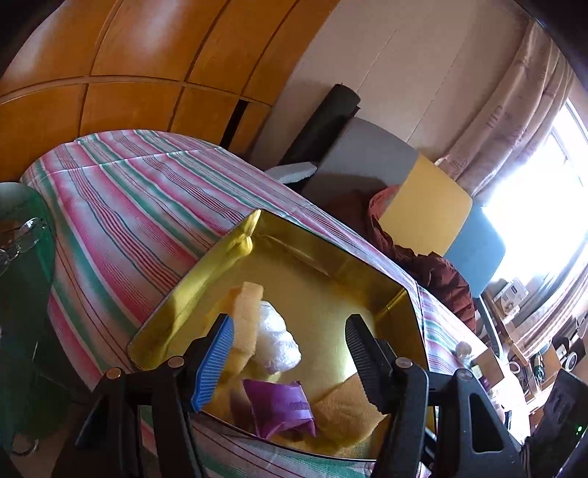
From this vantage point, how far off is the spot at pixel [261, 204]?
43.6 centimetres
For this image, determine the depth of the spot at pixel [410, 352].
24.5 centimetres
Please estimate how far the spot at pixel [176, 186] lies from the spot at pixel [229, 345].
34.2 centimetres
Which is at a greater distance from the camera, the spot at pixel [176, 186] or the spot at pixel [339, 239]?
The spot at pixel [339, 239]
Depth reading at the spot at pixel [229, 345]?
10.9 centimetres
how much behind the spot at pixel [143, 359] is the spot at pixel [319, 343]
11.4 centimetres
how far apart the spot at pixel [261, 204] and the spot at pixel [410, 352]
36.7 centimetres
Estimate the real-world distance between the spot at pixel [143, 359] and the spot at pixel [319, 343].
18.3 centimetres
